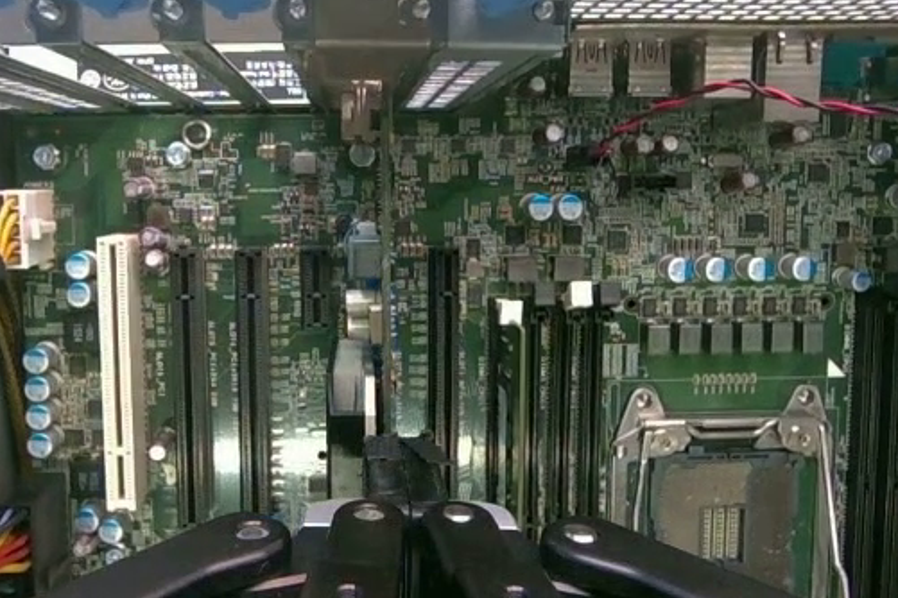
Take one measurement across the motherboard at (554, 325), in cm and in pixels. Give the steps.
Real size ≈ 27.4 cm
Edges: (25, 302), (854, 339)
Size in pixels = √((854 − 25)² + (339 − 302)²) = 830 px
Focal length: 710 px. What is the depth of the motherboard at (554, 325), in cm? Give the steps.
Distance = focal length × real size / size in pixels = 710 × 27.4 / 830 = 23.4 cm
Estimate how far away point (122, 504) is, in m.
0.219
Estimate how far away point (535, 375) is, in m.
0.232
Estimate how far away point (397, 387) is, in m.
0.230
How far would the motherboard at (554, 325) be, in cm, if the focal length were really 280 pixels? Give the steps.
Distance = focal length × real size / size in pixels = 280 × 27.4 / 830 = 9.2 cm
